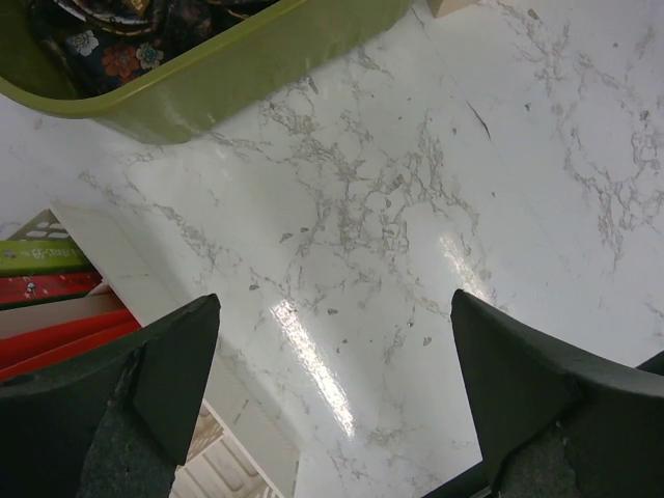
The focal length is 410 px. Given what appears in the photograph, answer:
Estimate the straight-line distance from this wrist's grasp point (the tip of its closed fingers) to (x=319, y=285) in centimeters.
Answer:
27.9

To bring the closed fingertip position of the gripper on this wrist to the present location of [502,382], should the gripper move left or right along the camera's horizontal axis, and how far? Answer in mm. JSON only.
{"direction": "right", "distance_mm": 44}

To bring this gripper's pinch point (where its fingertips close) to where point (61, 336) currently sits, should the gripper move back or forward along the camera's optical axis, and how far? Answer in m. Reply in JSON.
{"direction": "forward", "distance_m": 0.111}

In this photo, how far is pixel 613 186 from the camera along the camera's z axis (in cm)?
43.5

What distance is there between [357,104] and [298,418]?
0.337 metres

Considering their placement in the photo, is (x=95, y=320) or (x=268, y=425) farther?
(x=268, y=425)

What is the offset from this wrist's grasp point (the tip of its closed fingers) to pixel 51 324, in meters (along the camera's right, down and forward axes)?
(-0.181, 0.028, 0.107)

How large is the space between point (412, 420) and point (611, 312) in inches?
9.57

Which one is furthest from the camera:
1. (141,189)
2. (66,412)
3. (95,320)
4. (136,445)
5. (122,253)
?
(141,189)

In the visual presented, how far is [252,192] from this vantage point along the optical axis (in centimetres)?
42.7

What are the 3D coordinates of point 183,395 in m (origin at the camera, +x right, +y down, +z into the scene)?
(-0.044, 0.041, 0.114)

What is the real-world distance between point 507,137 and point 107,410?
44.8 cm

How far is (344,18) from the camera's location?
33.3 cm

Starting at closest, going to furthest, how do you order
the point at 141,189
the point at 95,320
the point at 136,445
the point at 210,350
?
the point at 136,445 < the point at 210,350 < the point at 95,320 < the point at 141,189

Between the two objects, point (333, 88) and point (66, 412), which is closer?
point (66, 412)

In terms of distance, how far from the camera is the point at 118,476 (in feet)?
0.268

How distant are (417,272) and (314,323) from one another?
0.394ft

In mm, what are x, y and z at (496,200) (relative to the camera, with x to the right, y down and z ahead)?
(169, -53, 432)

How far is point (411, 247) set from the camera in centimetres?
43.0

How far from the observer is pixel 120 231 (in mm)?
416

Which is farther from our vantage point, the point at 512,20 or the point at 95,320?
the point at 512,20

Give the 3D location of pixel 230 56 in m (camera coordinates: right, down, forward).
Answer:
(-0.076, -0.137, 0.286)

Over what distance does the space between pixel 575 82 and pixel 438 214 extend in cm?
20.8

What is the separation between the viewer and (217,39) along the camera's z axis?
26.2cm

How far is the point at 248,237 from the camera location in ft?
1.399

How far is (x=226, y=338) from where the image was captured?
0.424 m

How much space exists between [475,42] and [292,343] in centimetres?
37.7
